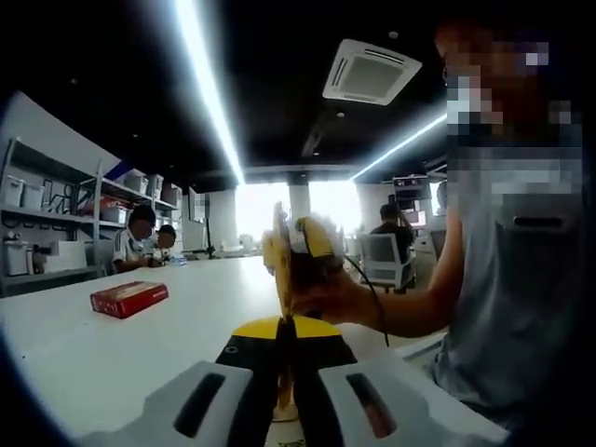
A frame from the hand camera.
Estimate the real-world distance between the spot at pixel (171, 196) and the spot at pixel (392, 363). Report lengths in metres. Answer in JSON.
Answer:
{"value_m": 4.99}
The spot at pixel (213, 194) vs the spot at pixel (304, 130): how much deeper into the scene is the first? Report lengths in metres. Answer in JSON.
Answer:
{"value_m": 1.64}
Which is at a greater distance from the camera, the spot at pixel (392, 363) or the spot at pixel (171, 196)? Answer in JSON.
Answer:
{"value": "spot at pixel (171, 196)"}
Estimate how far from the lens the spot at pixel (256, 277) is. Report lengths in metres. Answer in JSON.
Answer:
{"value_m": 0.88}
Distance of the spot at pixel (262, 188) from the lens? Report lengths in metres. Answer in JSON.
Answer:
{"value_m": 5.08}
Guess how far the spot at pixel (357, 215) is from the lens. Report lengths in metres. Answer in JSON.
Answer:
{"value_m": 5.10}
